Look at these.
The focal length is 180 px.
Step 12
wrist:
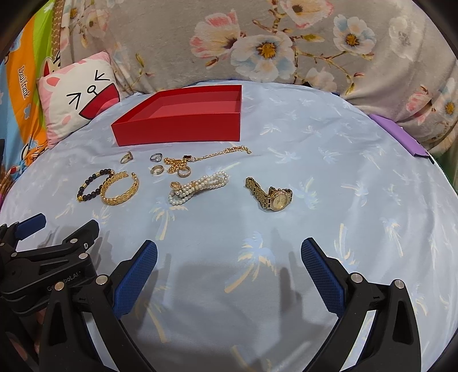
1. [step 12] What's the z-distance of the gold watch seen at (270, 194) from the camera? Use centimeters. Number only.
17.4
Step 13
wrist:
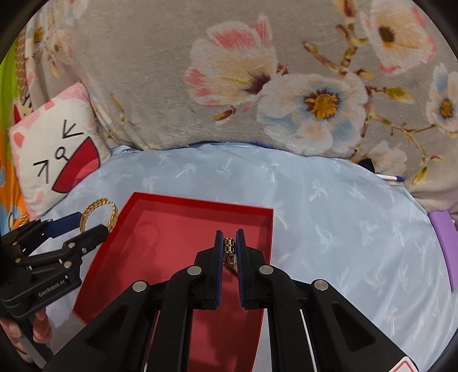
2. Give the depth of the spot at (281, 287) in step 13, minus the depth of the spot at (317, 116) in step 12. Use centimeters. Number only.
-31.5
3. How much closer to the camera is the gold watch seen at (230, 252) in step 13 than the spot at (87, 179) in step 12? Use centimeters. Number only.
10.5
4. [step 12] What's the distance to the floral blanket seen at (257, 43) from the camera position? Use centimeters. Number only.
42.1
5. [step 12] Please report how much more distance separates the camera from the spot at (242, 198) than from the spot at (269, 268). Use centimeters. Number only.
5.6
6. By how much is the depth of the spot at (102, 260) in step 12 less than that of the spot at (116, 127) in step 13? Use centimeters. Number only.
30.2
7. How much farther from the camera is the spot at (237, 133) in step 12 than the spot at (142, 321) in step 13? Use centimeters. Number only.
22.1
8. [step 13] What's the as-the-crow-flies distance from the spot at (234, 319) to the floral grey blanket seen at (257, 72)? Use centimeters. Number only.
37.4
